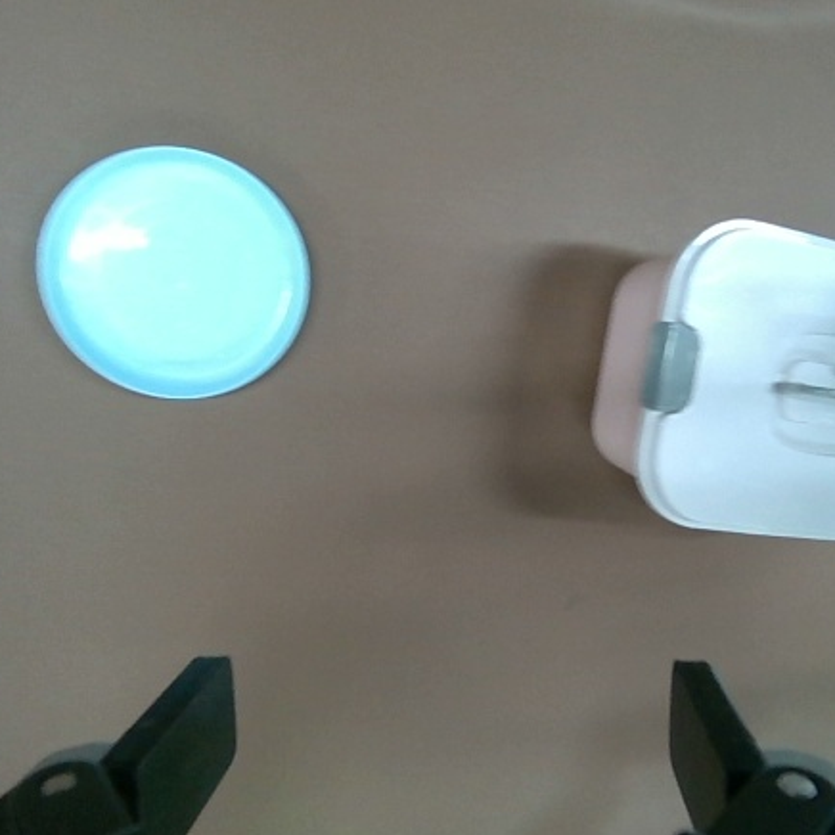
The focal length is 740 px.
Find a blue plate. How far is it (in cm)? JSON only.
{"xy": [171, 270], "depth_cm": 56.3}
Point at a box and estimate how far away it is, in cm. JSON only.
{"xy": [816, 385], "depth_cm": 59.2}
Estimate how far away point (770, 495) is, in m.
0.60
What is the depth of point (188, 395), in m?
0.57
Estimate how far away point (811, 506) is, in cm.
61.5
